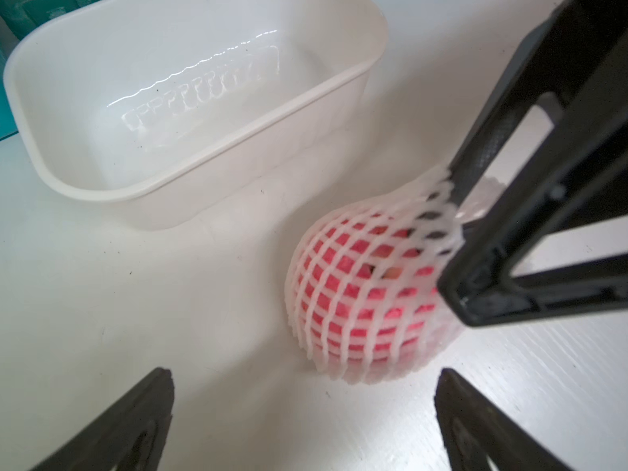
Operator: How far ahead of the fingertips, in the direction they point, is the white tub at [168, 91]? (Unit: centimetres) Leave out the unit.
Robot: 21.1
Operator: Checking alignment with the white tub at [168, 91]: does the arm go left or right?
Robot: left
